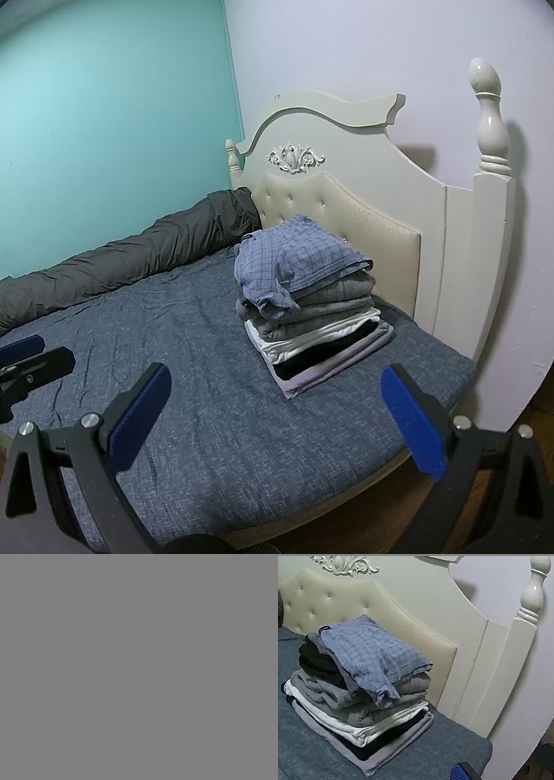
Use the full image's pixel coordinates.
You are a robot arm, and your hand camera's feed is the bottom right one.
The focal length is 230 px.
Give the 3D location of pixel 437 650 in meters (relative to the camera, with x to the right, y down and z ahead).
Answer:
(0.064, -0.052, 0.703)

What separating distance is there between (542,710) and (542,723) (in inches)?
1.75

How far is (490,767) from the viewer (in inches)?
31.72

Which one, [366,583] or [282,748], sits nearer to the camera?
[282,748]

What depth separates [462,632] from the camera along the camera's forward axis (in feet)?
2.20

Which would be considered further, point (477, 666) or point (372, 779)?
point (477, 666)

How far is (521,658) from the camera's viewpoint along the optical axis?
0.58 m

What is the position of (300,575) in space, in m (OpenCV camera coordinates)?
(-0.496, -0.435, 0.903)

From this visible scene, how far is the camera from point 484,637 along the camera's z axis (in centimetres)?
63.9

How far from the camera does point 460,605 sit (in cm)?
64.8

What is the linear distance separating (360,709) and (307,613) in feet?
2.32

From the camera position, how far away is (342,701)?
0.41 m

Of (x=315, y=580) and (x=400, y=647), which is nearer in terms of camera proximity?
(x=400, y=647)

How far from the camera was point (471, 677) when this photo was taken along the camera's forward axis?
2.261ft

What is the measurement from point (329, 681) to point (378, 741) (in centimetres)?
17.6

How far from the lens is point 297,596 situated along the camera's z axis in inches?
36.97

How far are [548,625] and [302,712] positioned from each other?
0.75 m

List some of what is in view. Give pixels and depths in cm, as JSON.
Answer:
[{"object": "blue checked shirt", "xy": [372, 656], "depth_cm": 41.7}, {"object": "cream headboard", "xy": [391, 560], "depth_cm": 70.5}]
